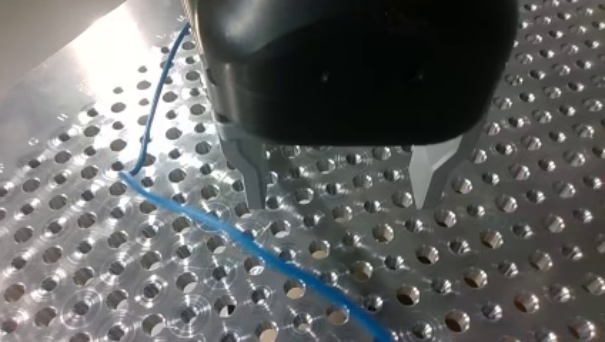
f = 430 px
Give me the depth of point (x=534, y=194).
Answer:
Approx. 19.6 cm.
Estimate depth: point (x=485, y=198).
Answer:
Approx. 19.4 cm.
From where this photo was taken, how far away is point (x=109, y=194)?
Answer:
Approx. 20.8 cm.
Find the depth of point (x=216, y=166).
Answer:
Approx. 21.4 cm.
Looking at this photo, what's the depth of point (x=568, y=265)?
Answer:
Approx. 17.4 cm.
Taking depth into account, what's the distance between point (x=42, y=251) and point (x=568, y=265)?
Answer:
Approx. 22.2 cm.
